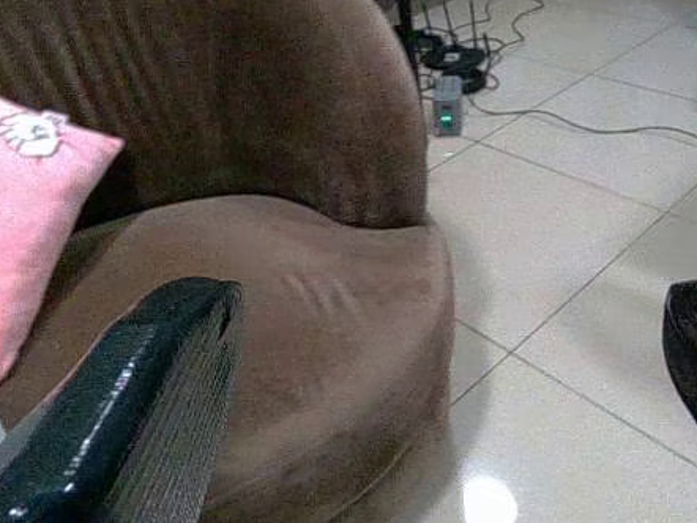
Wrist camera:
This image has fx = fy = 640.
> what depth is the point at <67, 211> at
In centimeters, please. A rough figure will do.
78 cm
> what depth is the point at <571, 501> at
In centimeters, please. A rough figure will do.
83 cm
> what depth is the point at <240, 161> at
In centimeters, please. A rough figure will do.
91 cm
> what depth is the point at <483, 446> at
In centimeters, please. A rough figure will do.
93 cm
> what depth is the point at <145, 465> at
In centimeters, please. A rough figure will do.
7 cm
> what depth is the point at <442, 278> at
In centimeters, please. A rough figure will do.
76 cm
